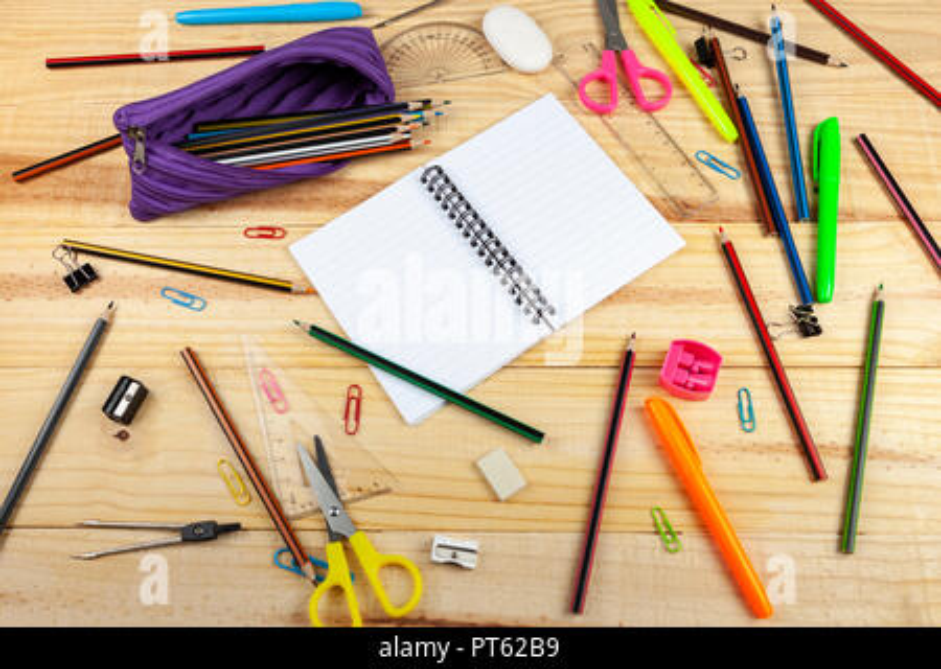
straight-line distance the open spiral notebook at (484, 254) to the blue colored pencil at (774, 201)	198 millimeters
straight-line distance the green colored pencil at (862, 425) to the orange marker at (705, 500)	114 millimeters
straight-line distance the colored pencil at (603, 481) to the purple pencil case at (245, 97)	349 millimeters
straight-line distance the spot at pixel (749, 9) to the spot at pixel (814, 377)	281 millimeters
straight-line distance the spot at pixel (302, 134) to the spot at pixel (371, 348)	150 millimeters
viewer distance to the open spiral notebook	606 millimeters
depth to the blue colored pencil at (774, 201)	615 millimeters
the purple pencil case distance from lens	626 millimeters
